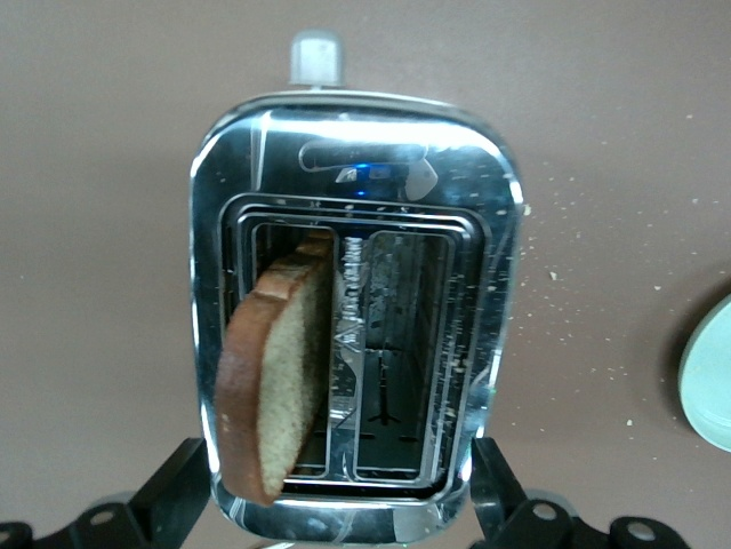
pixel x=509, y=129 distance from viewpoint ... 0.35 m
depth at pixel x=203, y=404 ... 0.22 m
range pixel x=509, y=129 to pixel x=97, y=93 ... 0.33 m
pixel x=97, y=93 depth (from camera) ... 0.34 m
